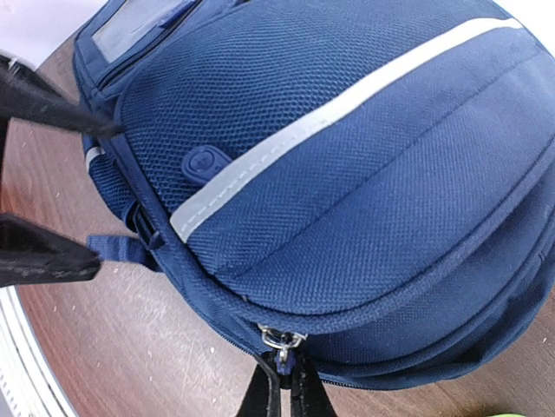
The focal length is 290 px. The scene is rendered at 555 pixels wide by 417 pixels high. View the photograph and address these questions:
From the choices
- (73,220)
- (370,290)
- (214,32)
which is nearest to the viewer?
(370,290)

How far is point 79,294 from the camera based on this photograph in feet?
0.805

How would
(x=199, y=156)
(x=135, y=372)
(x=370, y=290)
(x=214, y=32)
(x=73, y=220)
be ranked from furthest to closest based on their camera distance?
1. (x=73, y=220)
2. (x=135, y=372)
3. (x=214, y=32)
4. (x=199, y=156)
5. (x=370, y=290)

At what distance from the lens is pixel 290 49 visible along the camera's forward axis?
110 millimetres

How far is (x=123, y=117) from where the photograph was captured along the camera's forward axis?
0.107m

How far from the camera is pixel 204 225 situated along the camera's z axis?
3.29 inches

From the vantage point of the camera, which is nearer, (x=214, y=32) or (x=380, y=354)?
(x=380, y=354)

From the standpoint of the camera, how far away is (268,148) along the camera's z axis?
0.092m

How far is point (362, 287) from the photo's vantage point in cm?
7.1

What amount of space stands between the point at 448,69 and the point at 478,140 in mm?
35

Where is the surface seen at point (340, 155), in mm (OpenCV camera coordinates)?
(18, -16, 88)

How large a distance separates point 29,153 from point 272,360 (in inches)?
18.47

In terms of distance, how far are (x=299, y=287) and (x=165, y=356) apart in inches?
8.19

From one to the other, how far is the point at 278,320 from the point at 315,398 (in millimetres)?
23

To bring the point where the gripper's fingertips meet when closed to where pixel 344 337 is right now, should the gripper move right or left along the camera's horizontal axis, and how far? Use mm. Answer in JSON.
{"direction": "right", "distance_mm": 21}

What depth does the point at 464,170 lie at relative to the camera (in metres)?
0.080

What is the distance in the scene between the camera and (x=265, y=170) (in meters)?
0.088

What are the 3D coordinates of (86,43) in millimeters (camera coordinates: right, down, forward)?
(-183, -153, 204)

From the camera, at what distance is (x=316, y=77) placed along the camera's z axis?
102 mm

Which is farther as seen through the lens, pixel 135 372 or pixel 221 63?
pixel 135 372

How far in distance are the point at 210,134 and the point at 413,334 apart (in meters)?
0.105

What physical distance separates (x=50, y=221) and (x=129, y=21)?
24.5 centimetres

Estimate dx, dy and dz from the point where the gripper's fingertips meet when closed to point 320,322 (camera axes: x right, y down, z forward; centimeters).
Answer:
(0.8, -2.5, -2.2)

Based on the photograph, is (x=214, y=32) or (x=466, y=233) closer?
(x=466, y=233)

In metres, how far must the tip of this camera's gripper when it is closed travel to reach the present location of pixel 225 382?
0.150

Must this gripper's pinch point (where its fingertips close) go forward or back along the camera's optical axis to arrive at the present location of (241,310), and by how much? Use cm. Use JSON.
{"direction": "back", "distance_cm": 1.8}

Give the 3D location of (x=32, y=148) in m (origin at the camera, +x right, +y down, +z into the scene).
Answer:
(-0.379, -0.089, 0.329)
